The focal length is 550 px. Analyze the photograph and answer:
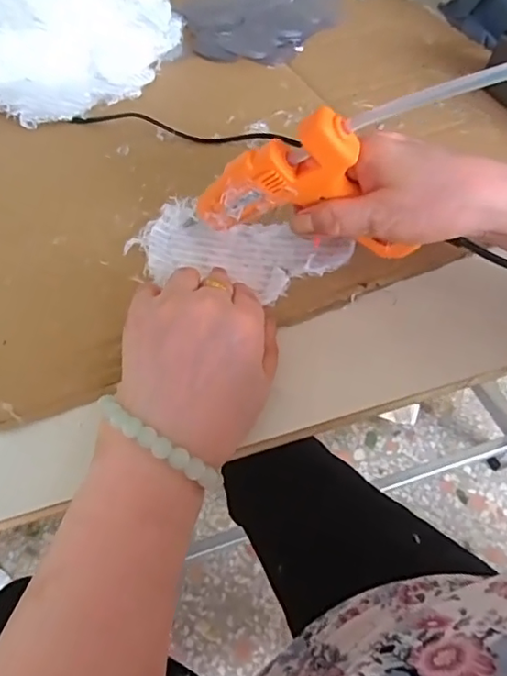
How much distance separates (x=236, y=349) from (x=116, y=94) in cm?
32.4

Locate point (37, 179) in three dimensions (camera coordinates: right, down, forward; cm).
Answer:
(-17.6, -12.9, 41.7)

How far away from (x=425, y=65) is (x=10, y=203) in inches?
16.43

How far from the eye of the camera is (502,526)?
3.789 feet

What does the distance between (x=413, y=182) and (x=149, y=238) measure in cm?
17.6

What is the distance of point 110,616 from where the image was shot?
0.232 meters

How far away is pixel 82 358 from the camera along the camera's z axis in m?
0.335

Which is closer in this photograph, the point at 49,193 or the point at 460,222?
the point at 460,222

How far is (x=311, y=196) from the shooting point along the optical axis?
0.340 meters

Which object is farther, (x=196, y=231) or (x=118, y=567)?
(x=196, y=231)

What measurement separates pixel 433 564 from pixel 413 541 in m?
0.021

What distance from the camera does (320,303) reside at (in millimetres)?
381

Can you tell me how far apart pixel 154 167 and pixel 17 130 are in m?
0.134

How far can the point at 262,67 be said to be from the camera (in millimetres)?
534

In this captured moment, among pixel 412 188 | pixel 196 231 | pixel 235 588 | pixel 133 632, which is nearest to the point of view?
pixel 133 632

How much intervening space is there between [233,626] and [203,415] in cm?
86.6

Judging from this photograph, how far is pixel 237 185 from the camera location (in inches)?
13.52

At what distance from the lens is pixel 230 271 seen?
384mm

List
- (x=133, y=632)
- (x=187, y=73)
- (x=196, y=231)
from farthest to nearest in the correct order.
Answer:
(x=187, y=73), (x=196, y=231), (x=133, y=632)

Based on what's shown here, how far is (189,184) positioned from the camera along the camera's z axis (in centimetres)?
42.9

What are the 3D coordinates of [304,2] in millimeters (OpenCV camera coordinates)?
(54, -373, 603)

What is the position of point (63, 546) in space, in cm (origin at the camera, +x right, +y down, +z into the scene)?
(-8.7, 9.3, 24.4)

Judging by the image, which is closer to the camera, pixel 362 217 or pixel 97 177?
pixel 362 217
